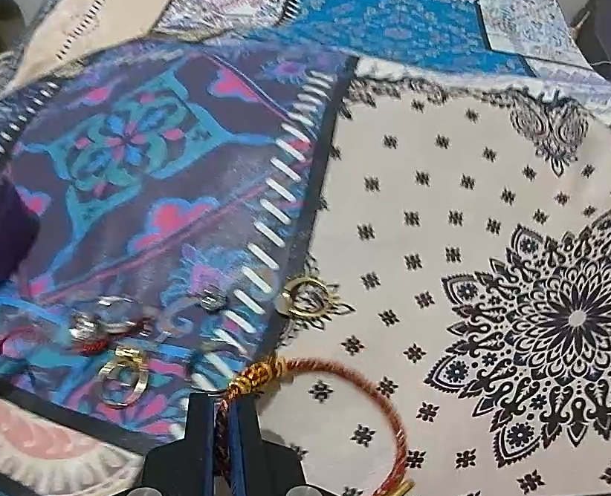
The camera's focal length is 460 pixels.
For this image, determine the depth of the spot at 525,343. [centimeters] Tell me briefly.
In camera coordinates, the spot at 525,343 has a depth of 13.6 cm.
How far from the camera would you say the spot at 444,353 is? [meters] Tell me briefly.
The spot at 444,353 appears at a camera distance of 0.149 m.
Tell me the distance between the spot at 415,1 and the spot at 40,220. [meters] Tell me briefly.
Going straight from the spot at 415,1 to the spot at 40,220 covers 0.476 m.
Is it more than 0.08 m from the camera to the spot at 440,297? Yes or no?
Yes.
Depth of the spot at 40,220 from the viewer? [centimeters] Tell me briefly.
Looking through the camera, the spot at 40,220 is about 20.5 cm away.
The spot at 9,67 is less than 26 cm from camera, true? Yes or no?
No.
